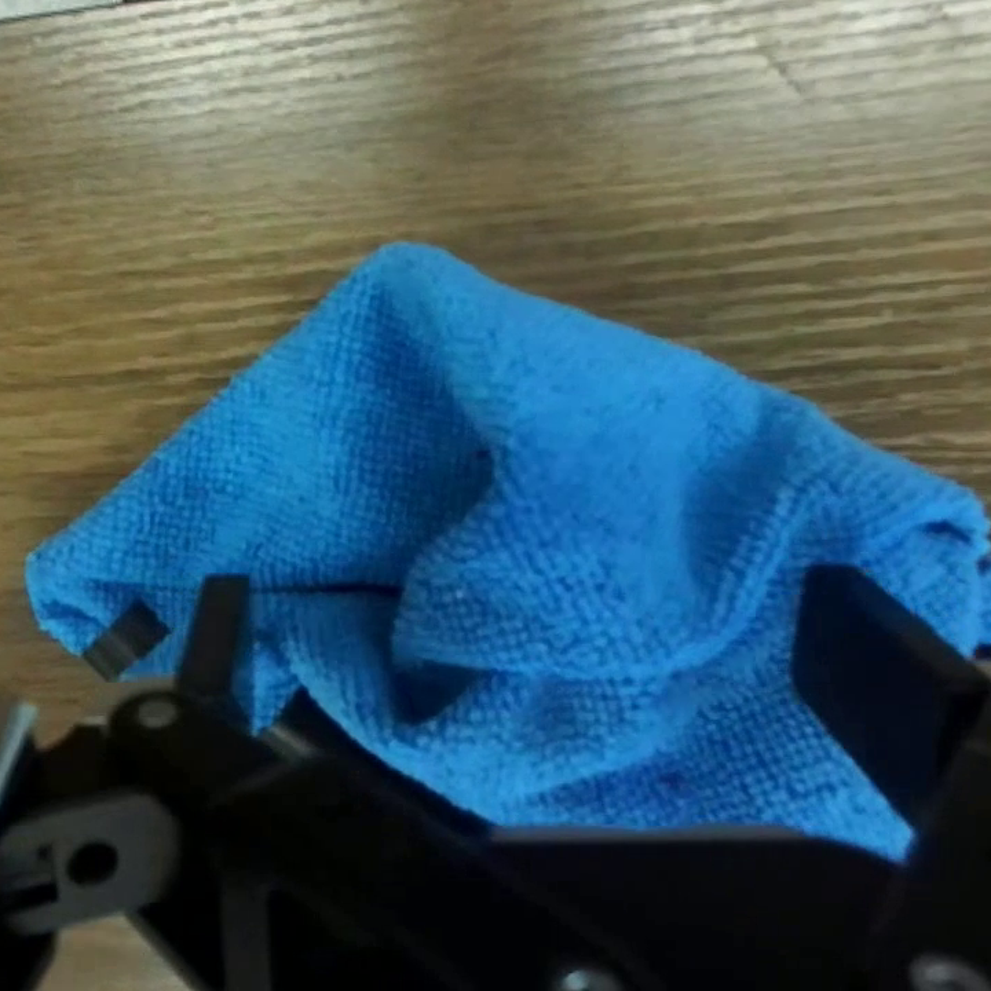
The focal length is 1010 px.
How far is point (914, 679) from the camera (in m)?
0.13
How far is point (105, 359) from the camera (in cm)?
19.6
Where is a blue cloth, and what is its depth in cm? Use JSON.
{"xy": [520, 507], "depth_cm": 13.9}
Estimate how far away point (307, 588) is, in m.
0.17
